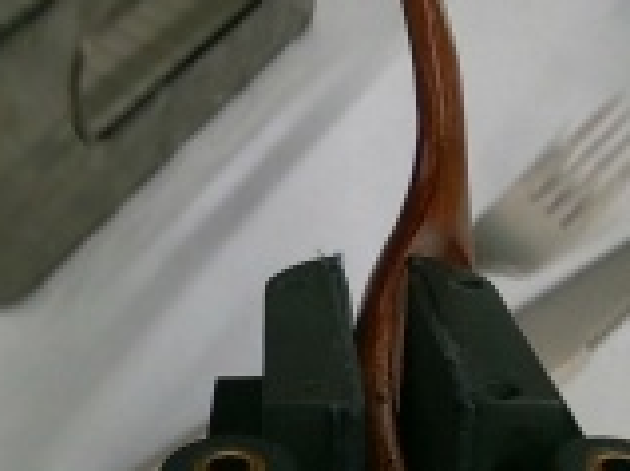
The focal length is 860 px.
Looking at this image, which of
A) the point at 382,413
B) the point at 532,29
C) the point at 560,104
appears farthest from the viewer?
the point at 532,29

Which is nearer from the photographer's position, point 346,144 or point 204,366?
point 204,366

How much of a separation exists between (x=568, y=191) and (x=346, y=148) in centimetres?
6.7

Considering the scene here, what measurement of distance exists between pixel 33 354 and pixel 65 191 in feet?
0.13

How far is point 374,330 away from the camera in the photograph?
0.10 meters

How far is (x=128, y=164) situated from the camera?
225mm

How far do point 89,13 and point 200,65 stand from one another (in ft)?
0.18

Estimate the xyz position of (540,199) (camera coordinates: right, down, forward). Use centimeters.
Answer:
(6.6, -1.0, 25.3)

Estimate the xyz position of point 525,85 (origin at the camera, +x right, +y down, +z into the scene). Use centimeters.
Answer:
(6.9, -4.9, 28.7)

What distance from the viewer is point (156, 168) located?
0.786 feet

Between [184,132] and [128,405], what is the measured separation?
8.2 cm

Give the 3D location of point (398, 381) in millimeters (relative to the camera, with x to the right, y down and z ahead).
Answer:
(9, 17, 98)

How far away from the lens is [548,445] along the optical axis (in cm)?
7.6

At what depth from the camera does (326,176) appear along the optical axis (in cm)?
25.0

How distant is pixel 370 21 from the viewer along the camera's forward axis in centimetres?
29.7

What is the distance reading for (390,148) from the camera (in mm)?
260

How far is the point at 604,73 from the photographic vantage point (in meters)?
0.30

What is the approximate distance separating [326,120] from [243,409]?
0.19 m

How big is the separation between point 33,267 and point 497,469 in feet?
0.52

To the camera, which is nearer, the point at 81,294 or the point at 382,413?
the point at 382,413

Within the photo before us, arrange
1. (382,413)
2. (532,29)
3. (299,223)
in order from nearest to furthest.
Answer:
(382,413) → (299,223) → (532,29)

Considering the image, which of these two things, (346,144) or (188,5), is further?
(188,5)

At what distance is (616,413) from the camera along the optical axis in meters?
0.21
